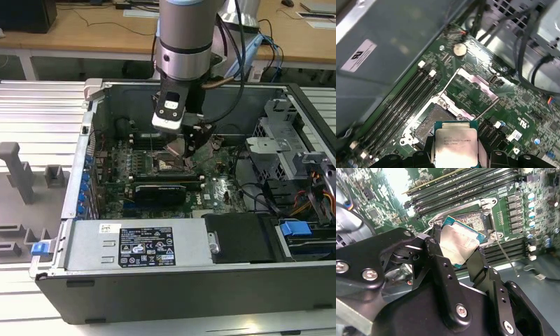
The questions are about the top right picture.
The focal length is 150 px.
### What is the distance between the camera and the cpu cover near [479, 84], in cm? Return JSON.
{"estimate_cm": 22.7}

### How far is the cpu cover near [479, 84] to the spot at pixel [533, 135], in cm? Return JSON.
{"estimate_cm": 11.0}

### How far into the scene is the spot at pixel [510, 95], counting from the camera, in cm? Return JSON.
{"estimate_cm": 22.6}

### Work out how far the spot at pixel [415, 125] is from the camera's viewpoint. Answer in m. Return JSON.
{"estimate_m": 0.221}

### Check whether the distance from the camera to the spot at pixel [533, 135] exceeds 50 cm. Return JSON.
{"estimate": false}

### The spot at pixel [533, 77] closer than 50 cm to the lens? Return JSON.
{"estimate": true}

